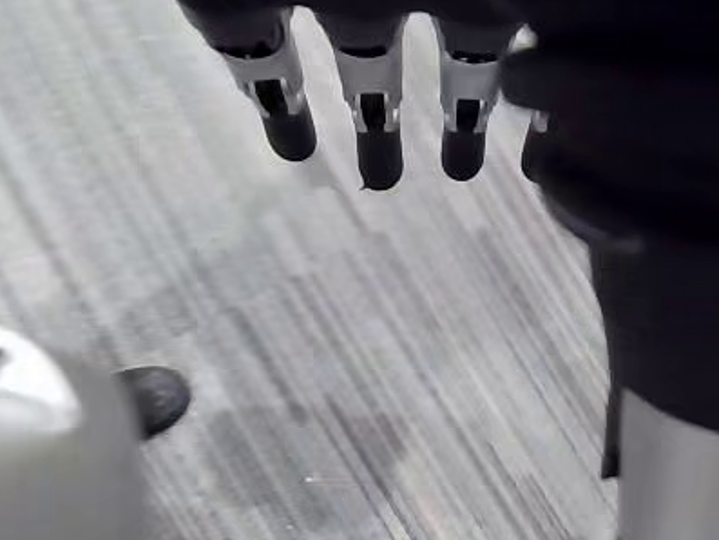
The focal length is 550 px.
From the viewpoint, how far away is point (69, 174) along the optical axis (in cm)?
53.0

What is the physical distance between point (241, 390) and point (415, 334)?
0.177 metres

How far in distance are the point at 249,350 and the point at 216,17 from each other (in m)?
0.457

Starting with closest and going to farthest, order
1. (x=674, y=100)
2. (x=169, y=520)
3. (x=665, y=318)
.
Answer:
(x=674, y=100) < (x=665, y=318) < (x=169, y=520)

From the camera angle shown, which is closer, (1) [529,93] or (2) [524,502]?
(1) [529,93]

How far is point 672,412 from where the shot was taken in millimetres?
113

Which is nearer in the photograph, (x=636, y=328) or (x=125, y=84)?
(x=636, y=328)

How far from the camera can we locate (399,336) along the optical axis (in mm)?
574

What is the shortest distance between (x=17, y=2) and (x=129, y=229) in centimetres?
22.8

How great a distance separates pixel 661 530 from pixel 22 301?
1.698 ft

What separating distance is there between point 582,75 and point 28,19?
0.610 meters

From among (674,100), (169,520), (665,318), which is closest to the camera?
(674,100)

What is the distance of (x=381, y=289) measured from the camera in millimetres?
577

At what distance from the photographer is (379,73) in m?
0.158

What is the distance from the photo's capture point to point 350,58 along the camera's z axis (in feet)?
0.504

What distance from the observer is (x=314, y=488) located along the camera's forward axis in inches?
21.32

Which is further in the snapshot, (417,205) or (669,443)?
(417,205)

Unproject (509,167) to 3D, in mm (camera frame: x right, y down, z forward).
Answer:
(177, -121, 624)

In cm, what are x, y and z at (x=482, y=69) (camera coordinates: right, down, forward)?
(3.3, -5.4, 14.3)

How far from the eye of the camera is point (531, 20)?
6.4cm

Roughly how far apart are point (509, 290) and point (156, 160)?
1.261 feet

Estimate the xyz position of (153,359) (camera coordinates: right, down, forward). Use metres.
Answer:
(-0.180, 0.079, 0.527)

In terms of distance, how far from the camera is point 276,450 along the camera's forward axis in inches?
21.26
